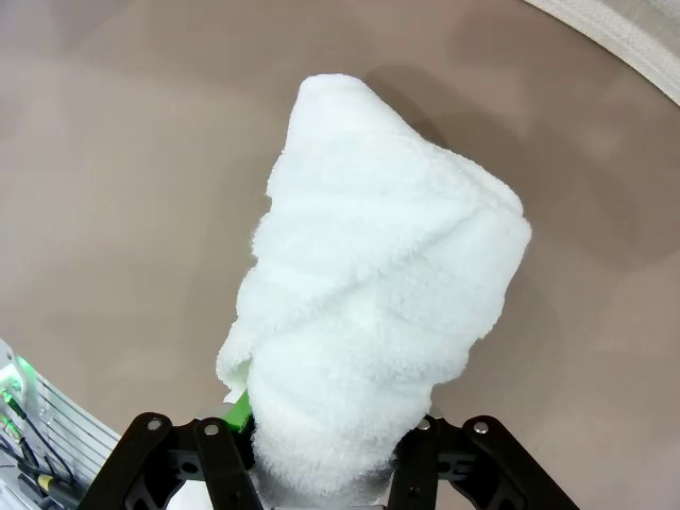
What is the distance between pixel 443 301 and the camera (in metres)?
0.086

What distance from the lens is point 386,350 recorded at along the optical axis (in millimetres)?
86

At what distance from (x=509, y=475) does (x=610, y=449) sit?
150mm

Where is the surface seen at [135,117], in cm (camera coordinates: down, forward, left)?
(-7.2, 16.3, 10.2)

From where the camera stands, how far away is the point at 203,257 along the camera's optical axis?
17.5 centimetres

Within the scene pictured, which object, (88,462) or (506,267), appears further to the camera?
(88,462)

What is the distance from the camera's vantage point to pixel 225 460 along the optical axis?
0.263 ft

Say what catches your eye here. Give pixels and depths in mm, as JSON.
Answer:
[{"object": "rolled white towel", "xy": [373, 308], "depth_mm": 85}]

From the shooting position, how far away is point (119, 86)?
160 millimetres

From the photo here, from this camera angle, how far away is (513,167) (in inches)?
5.43

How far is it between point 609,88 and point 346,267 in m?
0.136

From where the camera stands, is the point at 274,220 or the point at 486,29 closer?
the point at 274,220

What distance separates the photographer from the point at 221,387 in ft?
0.635

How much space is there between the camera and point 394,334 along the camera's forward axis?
86mm

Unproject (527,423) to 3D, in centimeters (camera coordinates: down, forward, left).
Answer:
(8.0, 16.5, -9.3)

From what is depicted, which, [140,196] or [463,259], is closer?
[463,259]

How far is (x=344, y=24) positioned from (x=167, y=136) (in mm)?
95

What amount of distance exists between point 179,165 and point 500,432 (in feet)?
0.548
